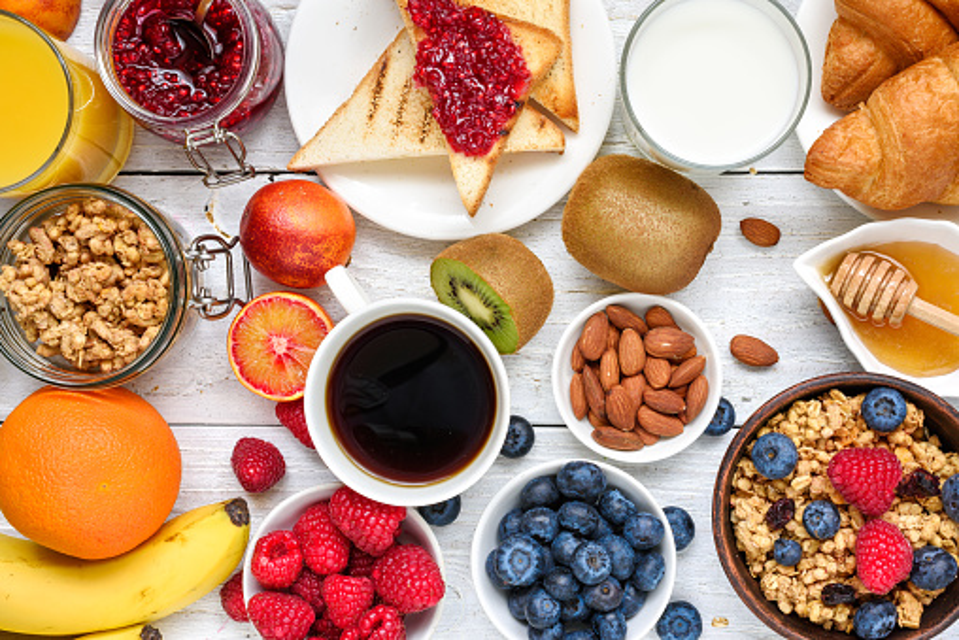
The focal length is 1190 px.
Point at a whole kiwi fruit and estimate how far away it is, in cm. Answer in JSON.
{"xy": [639, 223], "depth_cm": 49.5}
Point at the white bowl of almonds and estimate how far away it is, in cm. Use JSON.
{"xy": [637, 378], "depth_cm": 52.0}
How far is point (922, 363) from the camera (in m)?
0.52
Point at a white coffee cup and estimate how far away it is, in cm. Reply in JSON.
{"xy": [323, 382], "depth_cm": 49.7}
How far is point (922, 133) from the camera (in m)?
0.48
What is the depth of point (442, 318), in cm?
49.7
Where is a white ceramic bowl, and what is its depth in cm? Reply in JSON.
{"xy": [639, 310], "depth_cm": 53.0}
